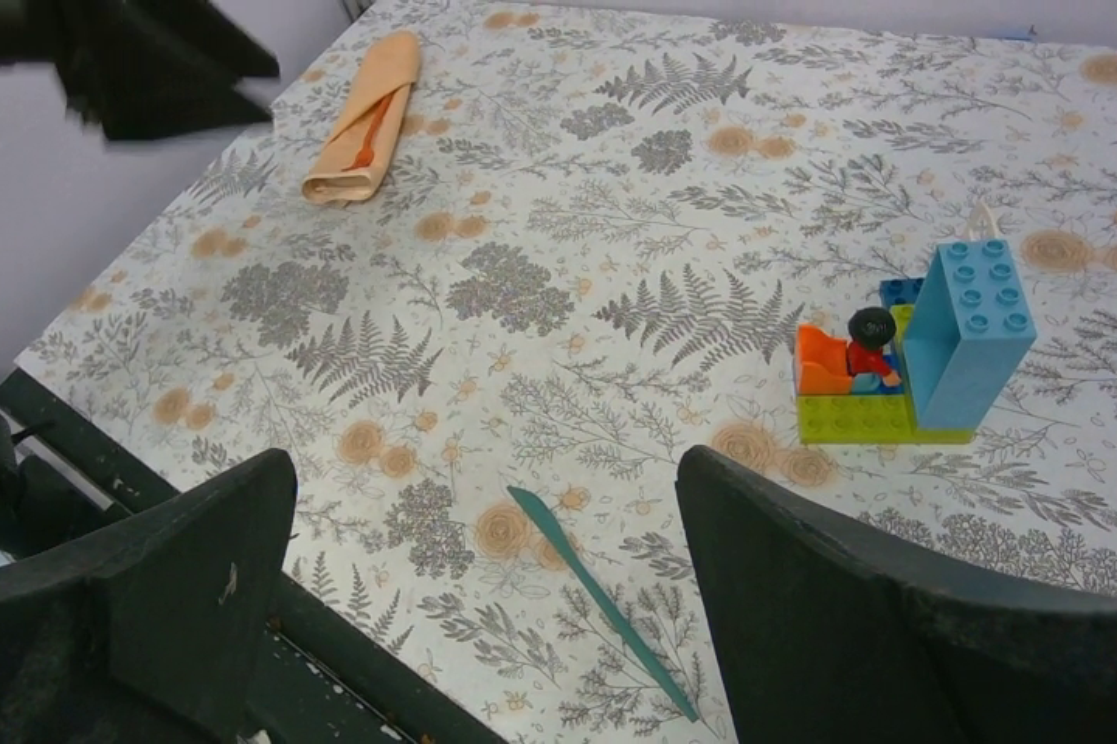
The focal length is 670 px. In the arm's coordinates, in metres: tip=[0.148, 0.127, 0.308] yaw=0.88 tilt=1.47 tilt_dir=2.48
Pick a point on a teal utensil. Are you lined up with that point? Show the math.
Teal utensil: pixel (525, 496)
Spot straight below the gripper: (642, 689)
Error right in the picture ≈ -0.066 m
Error up in the picture ≈ 0.131 m
Picture right, in the arm's axes = (cos(yaw), sin(yaw)) = (cos(0.88), sin(0.88)) = (0.637, 0.771)
Picture up, in the arm's axes = (-sin(yaw), cos(yaw)) = (-0.771, 0.637)
Move = error right × picture right + error up × picture up = -0.066 × (0.637, 0.771) + 0.131 × (-0.771, 0.637) = (-0.143, 0.033) m
Goal = tip + move = (0.148, 0.127) + (-0.143, 0.033) = (0.005, 0.160) m
Length of the move = √((-0.143)² + 0.033²) = 0.147 m
Lined up (within 0.02 m)? 0.147 ≥ 0.02, so no
